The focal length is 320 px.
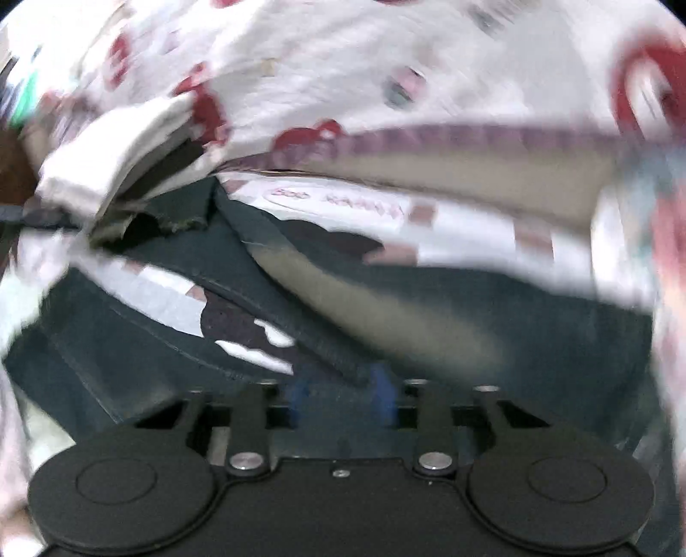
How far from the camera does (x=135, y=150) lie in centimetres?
47.9

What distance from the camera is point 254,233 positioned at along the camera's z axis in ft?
1.42

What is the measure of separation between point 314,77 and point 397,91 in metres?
0.16

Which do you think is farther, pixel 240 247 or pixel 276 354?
pixel 240 247

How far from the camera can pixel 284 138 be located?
2.039 feet

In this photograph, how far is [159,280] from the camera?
454mm

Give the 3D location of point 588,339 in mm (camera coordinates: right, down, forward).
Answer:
(269, 48, 275)

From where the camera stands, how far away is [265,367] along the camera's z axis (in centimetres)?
32.8

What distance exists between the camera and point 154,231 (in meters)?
0.53

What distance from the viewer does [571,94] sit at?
0.31 metres

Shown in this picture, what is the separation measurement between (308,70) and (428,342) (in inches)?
20.79

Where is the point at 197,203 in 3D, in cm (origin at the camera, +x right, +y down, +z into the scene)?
(-26.2, -16.7, 53.0)

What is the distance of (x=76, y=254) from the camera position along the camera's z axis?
1.858 feet

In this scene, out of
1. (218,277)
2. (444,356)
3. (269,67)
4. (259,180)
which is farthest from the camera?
(259,180)

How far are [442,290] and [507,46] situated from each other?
39.2 cm

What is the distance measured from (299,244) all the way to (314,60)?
0.36 m

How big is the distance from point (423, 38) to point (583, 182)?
0.35 metres

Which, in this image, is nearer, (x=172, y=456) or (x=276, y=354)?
(x=172, y=456)

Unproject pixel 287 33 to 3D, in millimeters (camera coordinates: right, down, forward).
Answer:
(-103, -495, 453)

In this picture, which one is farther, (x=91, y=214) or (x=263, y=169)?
(x=263, y=169)

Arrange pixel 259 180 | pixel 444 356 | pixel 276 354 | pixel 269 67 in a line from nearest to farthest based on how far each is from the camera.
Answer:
pixel 444 356 < pixel 276 354 < pixel 269 67 < pixel 259 180

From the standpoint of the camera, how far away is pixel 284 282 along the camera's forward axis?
0.37 m

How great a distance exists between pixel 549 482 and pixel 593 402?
283mm
